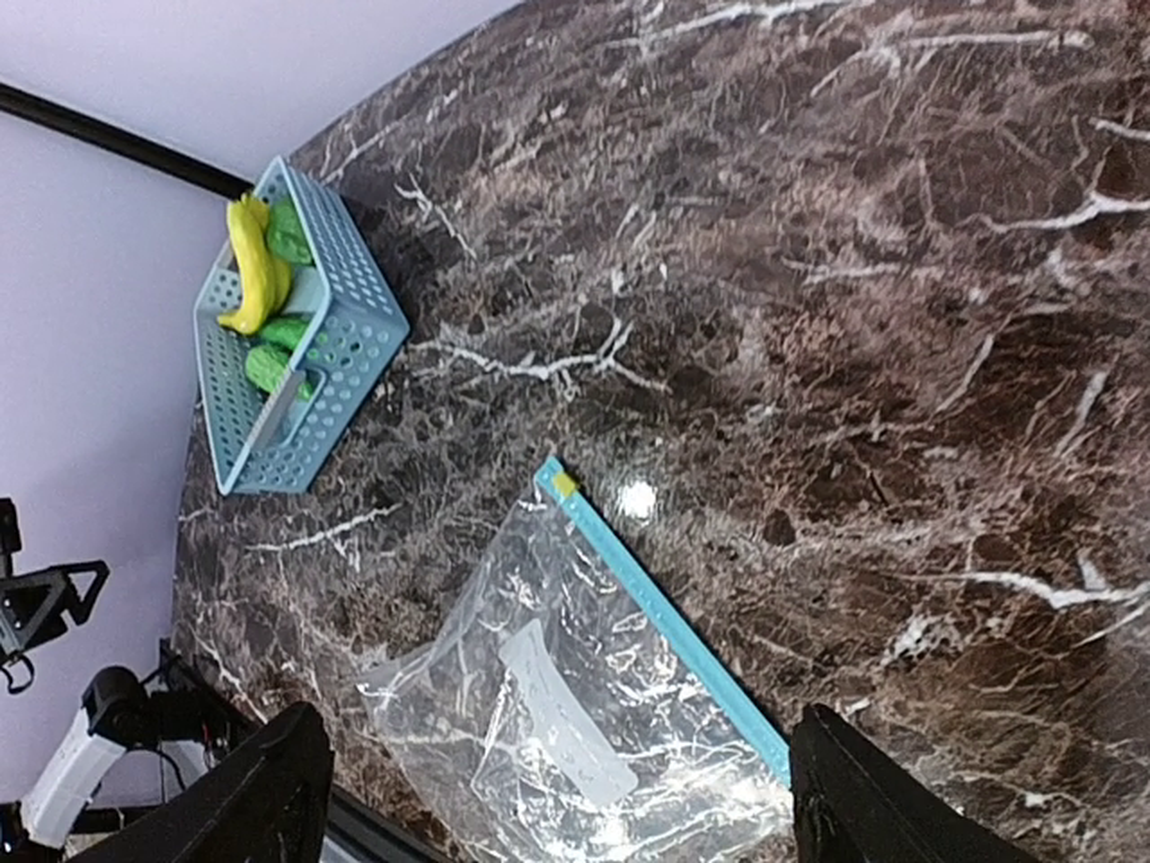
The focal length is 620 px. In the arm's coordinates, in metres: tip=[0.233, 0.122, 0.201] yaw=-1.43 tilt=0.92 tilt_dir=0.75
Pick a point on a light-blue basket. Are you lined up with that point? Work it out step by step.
Light-blue basket: pixel (274, 441)
Going straight down, the gripper lands at: (827, 641)
Gap right in the image ~ -0.383 m
Gap up in the image ~ 0.138 m
Image right, in the arm's axes = (cos(yaw), sin(yaw)) = (cos(-1.43), sin(-1.43)) = (0.140, -0.990)
Image up, in the arm's axes = (-sin(yaw), cos(yaw)) = (0.990, 0.140)
Move = gap right * image right + gap up * image up = -0.383 * (0.140, -0.990) + 0.138 * (0.990, 0.140) = (0.083, 0.398) m
New position = tip + move = (0.233, 0.122) + (0.083, 0.398) = (0.316, 0.520) m
Distance to move = sqrt(0.083**2 + 0.398**2) = 0.407 m
Lined up (within 0.02 m)? 0.407 >= 0.02, so no
